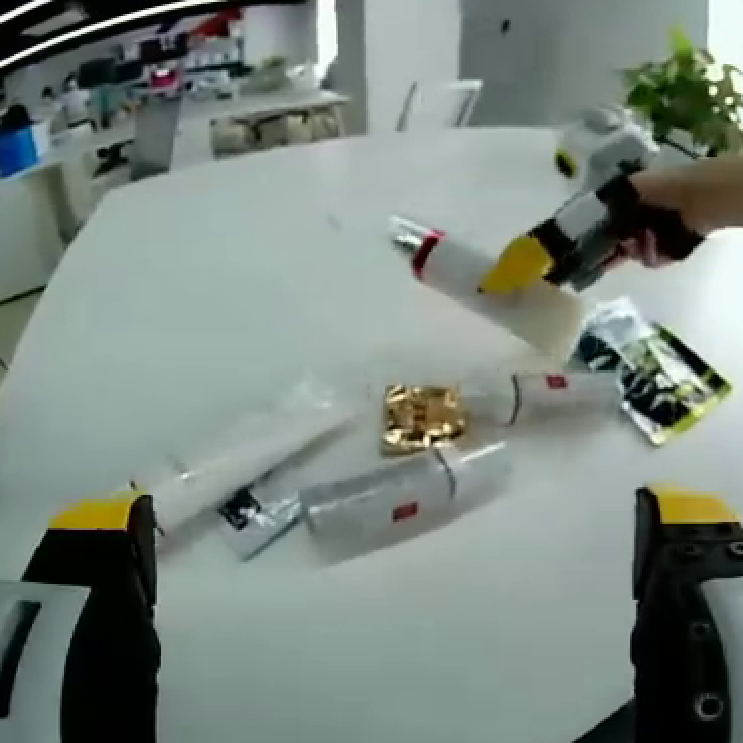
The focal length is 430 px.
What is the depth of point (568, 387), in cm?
26.9
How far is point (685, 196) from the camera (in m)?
0.24
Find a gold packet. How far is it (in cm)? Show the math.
Location: (421, 413)
Endpoints: (383, 419), (466, 419)
Apparent size = 466 - 383 = 83 px
Real size ≈ 5.7 cm
Distance from the camera = focal length · real size / apparent size = 430 · 5.7 / 83 = 29.5 cm
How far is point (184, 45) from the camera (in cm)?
359.9
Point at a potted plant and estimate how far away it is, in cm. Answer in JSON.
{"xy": [689, 99], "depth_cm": 69.5}
